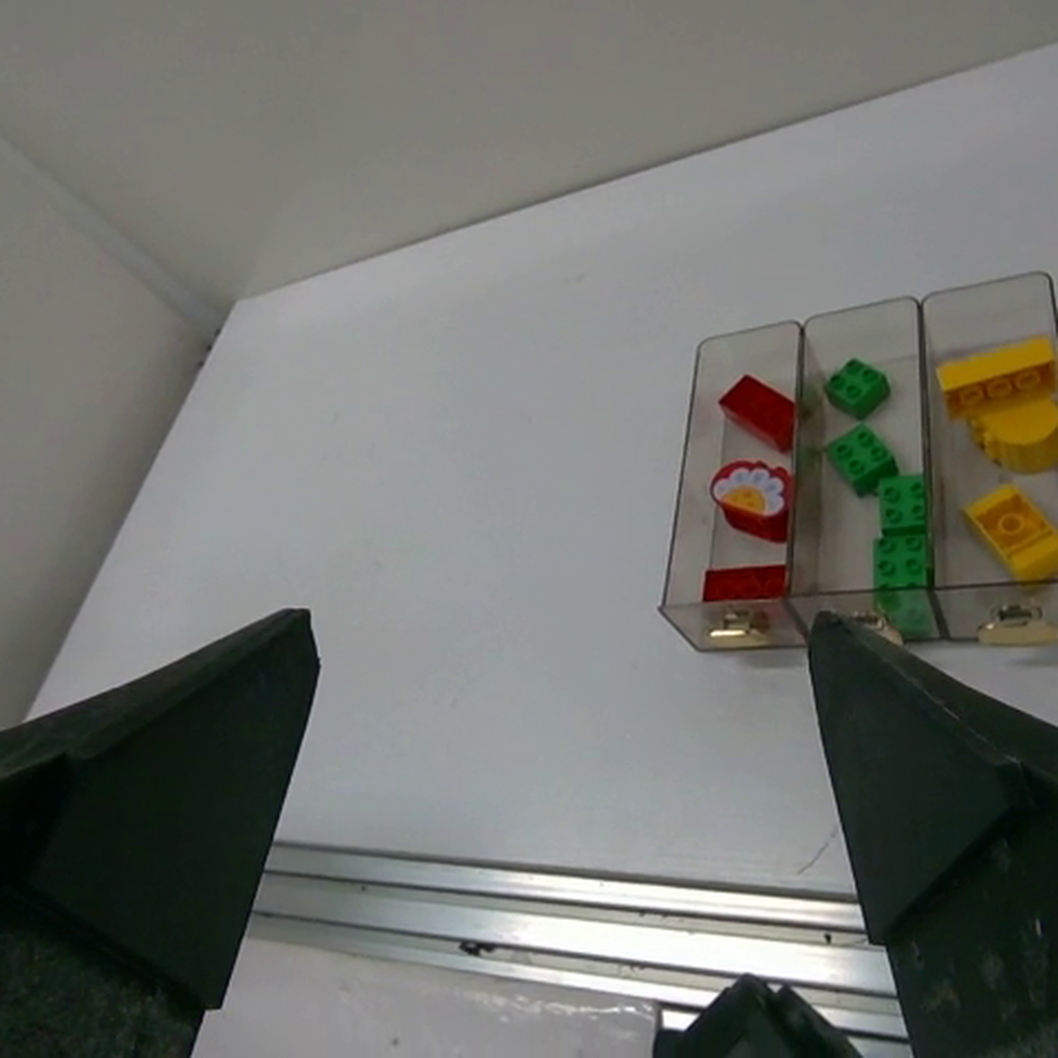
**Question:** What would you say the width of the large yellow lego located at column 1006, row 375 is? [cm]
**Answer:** Close to 3 centimeters.

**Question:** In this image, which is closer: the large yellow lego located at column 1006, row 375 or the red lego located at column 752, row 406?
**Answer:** The large yellow lego, it seems.

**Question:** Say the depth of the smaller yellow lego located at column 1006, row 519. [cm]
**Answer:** The smaller yellow lego located at column 1006, row 519 sits about 51 centimeters away.

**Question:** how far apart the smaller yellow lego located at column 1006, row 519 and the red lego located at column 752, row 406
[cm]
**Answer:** Roughly 20 centimeters.

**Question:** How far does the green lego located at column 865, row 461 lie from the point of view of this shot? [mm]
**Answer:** Maybe 572 millimeters.

